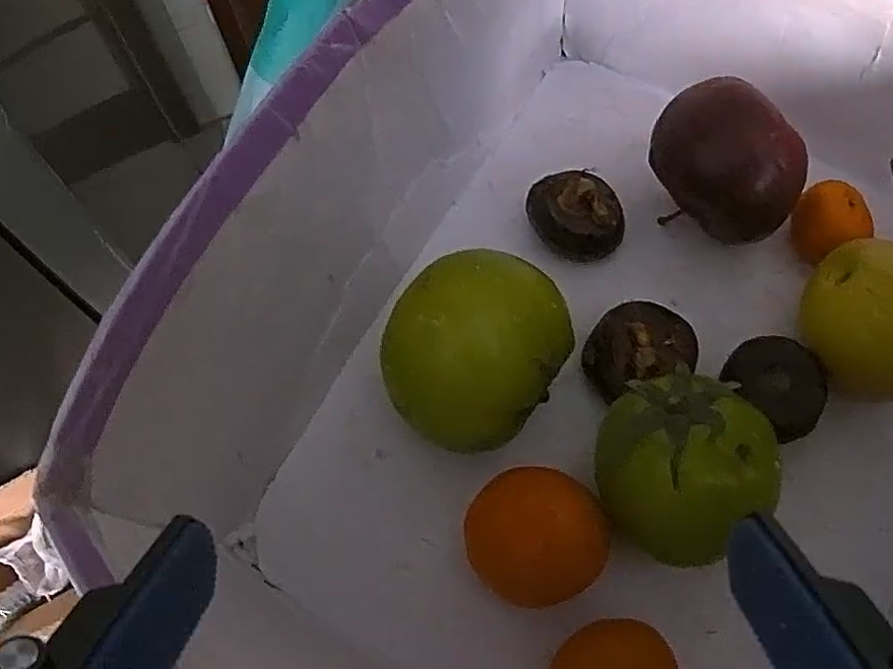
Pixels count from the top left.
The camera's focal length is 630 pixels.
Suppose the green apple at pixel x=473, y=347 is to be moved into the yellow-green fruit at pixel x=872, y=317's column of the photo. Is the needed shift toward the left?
no

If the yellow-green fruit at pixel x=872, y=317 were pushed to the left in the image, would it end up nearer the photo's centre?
yes

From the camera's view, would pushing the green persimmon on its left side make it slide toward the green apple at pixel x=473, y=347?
no

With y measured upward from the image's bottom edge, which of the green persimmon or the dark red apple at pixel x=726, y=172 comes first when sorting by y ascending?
the green persimmon

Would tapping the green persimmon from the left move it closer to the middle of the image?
no

